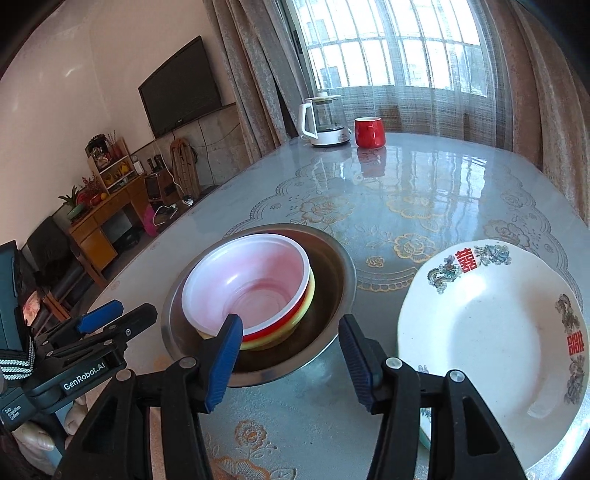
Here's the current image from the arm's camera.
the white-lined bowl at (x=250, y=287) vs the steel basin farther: The white-lined bowl.
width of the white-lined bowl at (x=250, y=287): 11.3 cm.
